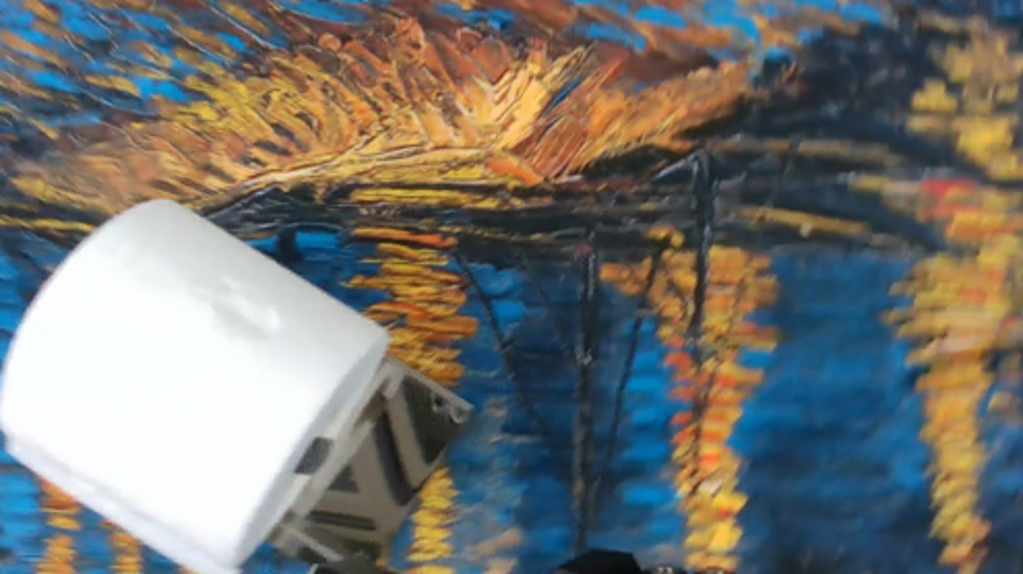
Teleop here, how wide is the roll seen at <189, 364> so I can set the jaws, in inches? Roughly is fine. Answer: I'd say 4 in.
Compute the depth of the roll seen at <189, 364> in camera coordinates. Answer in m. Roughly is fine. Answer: Its depth is about 0.34 m.
